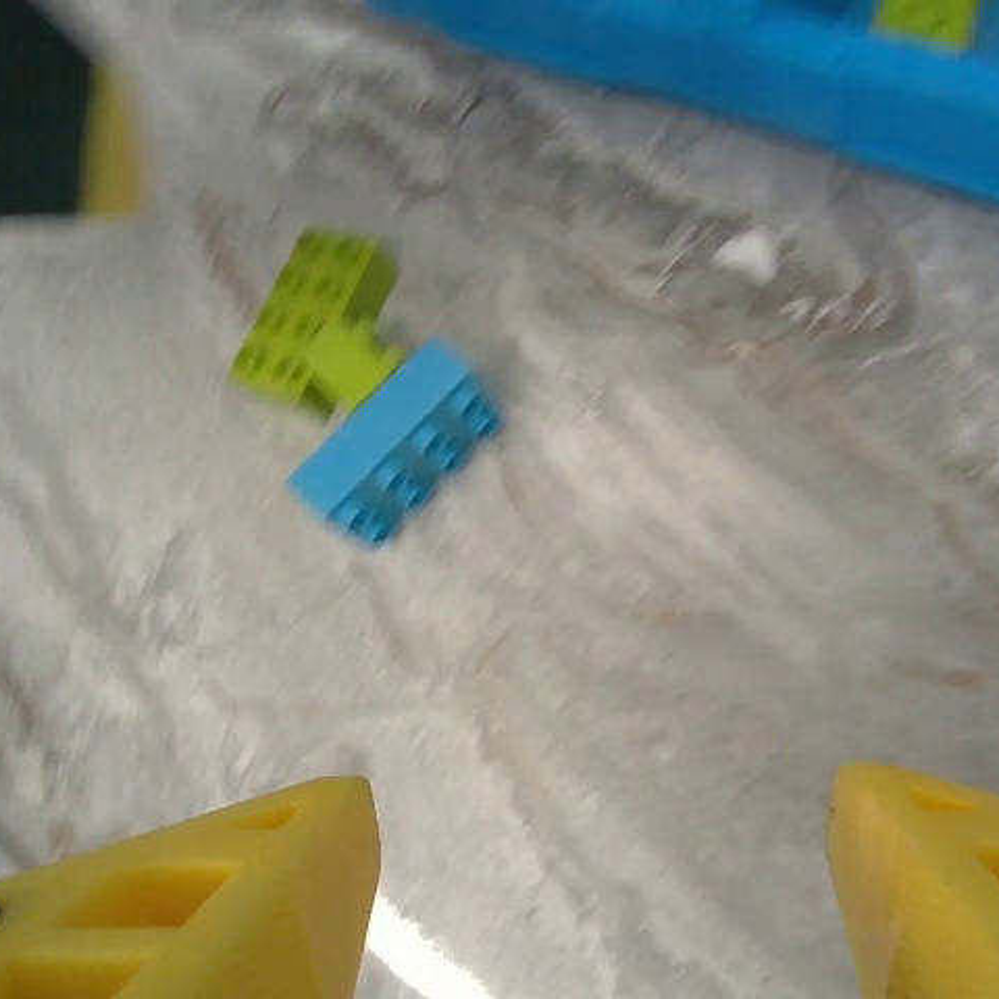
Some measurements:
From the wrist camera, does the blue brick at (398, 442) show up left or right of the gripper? left
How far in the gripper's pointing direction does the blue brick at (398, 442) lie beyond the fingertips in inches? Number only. 6.2
